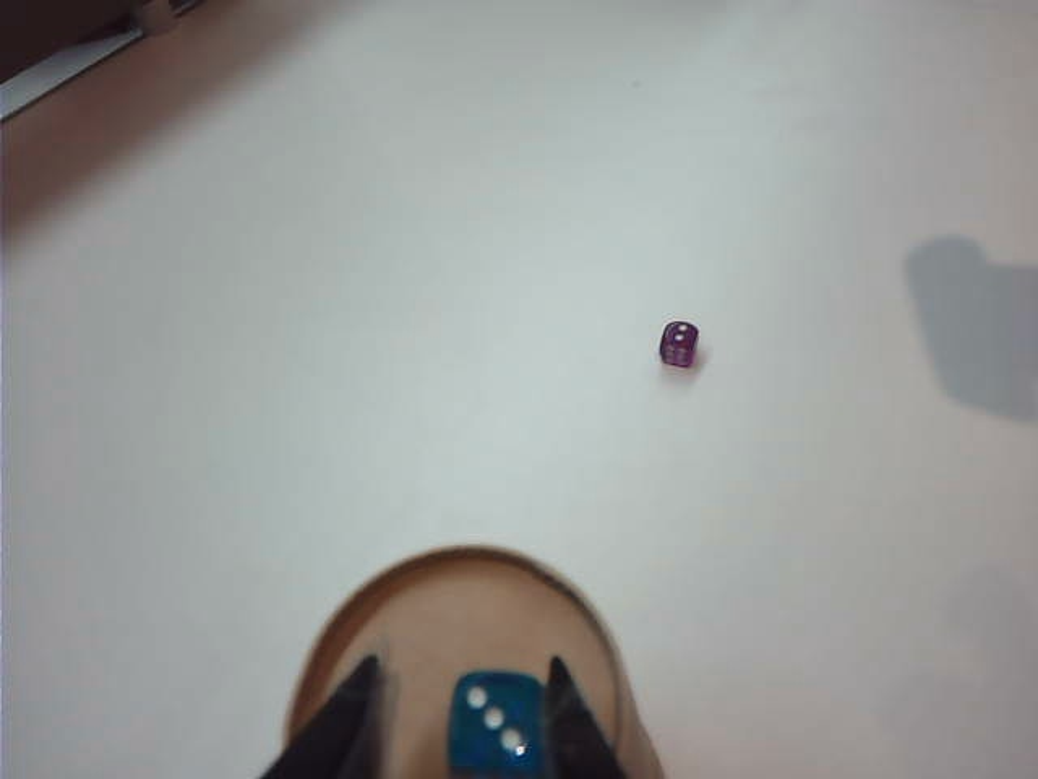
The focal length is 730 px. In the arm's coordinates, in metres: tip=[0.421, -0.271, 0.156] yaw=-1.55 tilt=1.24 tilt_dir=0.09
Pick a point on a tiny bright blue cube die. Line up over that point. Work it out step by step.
Tiny bright blue cube die: at (497, 726)
Going straight down, the gripper lands at: (484, 720)
Gap right in the image ~ 0.002 m
Gap up in the image ~ -0.001 m
Image right, in the arm's axes = (cos(yaw), sin(yaw)) = (cos(-1.55), sin(-1.55)) = (0.021, -1.000)
Image up, in the arm's axes = (-sin(yaw), cos(yaw)) = (1.000, 0.021)
Move = gap right * image right + gap up * image up = 0.002 * (0.021, -1.000) + (-0.001) * (1.000, 0.021) = (-0.001, -0.002) m
New position = tip + move = (0.421, -0.271) + (-0.001, -0.002) = (0.420, -0.273) m
Length of the move = sqrt((-0.001)**2 + (-0.002)**2) = 0.002 m
Lined up before moving (within 0.02 m)? 0.002 < 0.02, so yes
